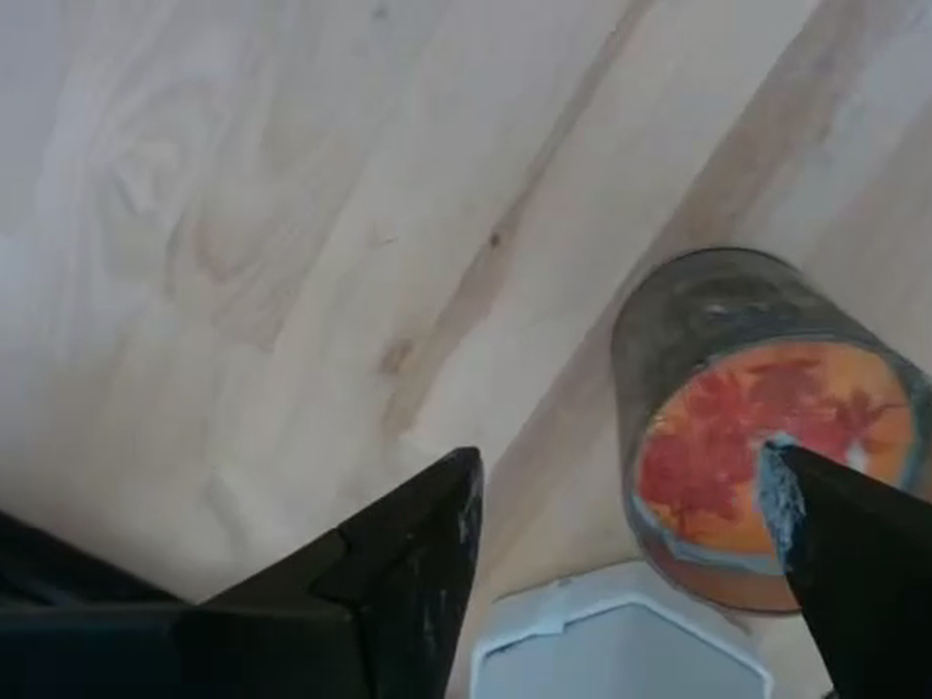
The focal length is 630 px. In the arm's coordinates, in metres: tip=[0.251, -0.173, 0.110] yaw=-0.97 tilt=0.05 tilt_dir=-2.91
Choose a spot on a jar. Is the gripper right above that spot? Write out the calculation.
Jar: pixel (729, 418)
Where the gripper would land: (594, 276)
Error right in the picture ≈ 0.028 m
Error up in the picture ≈ -0.009 m
Picture right, in the arm's axes = (cos(yaw), sin(yaw)) = (cos(-0.97), sin(-0.97)) = (0.565, -0.825)
Picture up, in the arm's axes = (-sin(yaw), cos(yaw)) = (0.825, 0.565)
Move = error right × picture right + error up × picture up = 0.028 × (0.565, -0.825) + (-0.009) × (0.825, 0.565) = (0.008, -0.028) m
Goal = tip + move = (0.251, -0.173) + (0.008, -0.028) = (0.259, -0.201) m
Length of the move = √(0.008² + (-0.028)²) = 0.029 m
Lined up (within 0.02 m)? 0.029 ≥ 0.02, so no
